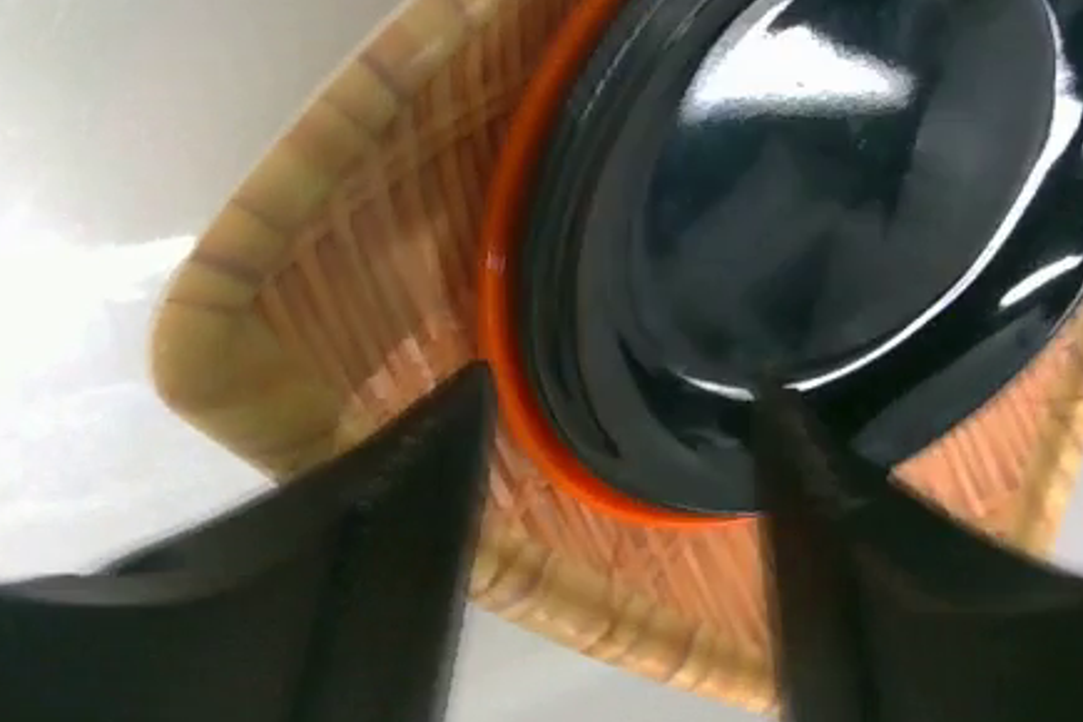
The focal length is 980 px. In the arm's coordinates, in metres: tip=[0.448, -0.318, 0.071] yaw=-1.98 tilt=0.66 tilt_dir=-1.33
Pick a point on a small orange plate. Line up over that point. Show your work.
Small orange plate: pixel (514, 197)
Going straight down, the gripper lands at: (570, 329)
Offset right in the image ~ -0.008 m
Offset up in the image ~ 0.025 m
Image right, in the arm's axes = (cos(yaw), sin(yaw)) = (cos(-1.98), sin(-1.98)) = (-0.398, -0.917)
Image up, in the arm's axes = (-sin(yaw), cos(yaw)) = (0.917, -0.398)
Move = offset right * image right + offset up * image up = -0.008 * (-0.398, -0.917) + 0.025 * (0.917, -0.398) = (0.026, -0.003) m
Target = tip + move = (0.448, -0.318) + (0.026, -0.003) = (0.474, -0.321) m
Length of the move = sqrt(0.026**2 + (-0.003)**2) = 0.026 m
Already lined up (within 0.02 m)? 0.026 >= 0.02, so no
